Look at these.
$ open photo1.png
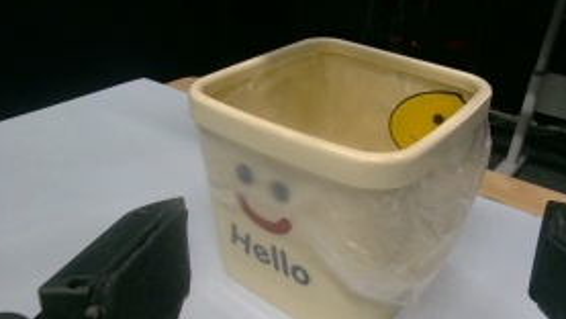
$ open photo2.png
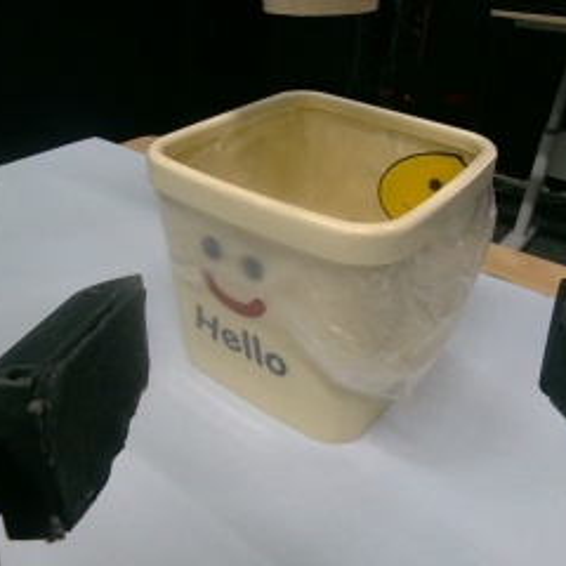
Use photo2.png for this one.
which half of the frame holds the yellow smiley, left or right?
Right
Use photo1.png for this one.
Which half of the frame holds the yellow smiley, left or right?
Right
